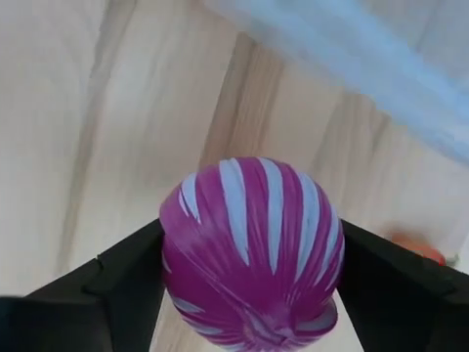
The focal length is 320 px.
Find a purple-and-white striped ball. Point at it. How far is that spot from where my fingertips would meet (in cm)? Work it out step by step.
Where the fingertips would meet: at (251, 234), depth ~ 11.0 cm
Purple-and-white striped ball: at (251, 253), depth ~ 7.4 cm
Ahead = object depth - fingertip depth = 7.4 - 11.0 = -3.6 cm
Right of the fingertips ~ -0.3 cm
Down from the fingertips ~ -0.2 cm
Straight-line distance = sqrt(ahead**2 + right**2 + down**2) = sqrt((-3.6)**2 + (-0.3)**2 + (-0.2)**2) = 3.6 cm
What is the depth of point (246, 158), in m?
0.090
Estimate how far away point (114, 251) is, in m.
0.078
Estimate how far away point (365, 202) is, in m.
0.148
